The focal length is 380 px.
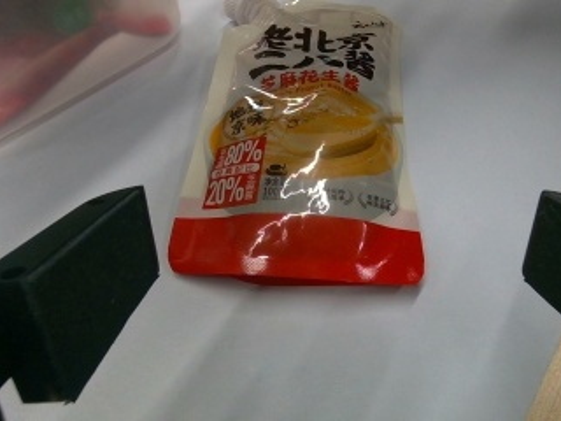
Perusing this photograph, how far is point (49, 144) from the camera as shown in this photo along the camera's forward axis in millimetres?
177

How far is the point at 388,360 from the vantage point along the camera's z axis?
11.9 centimetres

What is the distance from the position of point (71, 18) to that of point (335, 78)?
11.2cm

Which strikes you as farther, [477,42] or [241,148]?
[477,42]

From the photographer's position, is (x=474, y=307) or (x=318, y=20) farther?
(x=318, y=20)

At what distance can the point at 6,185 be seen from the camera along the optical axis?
6.58 inches

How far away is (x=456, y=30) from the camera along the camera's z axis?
8.06 inches

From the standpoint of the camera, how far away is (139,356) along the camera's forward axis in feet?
0.41

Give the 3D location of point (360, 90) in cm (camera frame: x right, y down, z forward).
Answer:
(3.5, -5.2, 16.0)

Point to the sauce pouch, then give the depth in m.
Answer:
[297, 158], 0.139 m

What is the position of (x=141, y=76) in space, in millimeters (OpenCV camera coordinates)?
(-70, -68, 199)

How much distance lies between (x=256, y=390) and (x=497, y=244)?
0.10 meters

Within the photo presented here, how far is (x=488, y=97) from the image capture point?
17.7 cm

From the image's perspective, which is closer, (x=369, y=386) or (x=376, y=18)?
(x=369, y=386)

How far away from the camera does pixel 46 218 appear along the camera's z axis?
0.515 ft

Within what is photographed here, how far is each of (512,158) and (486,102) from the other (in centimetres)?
3.5

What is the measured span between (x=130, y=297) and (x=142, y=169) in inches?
4.03

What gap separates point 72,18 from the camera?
16.3cm
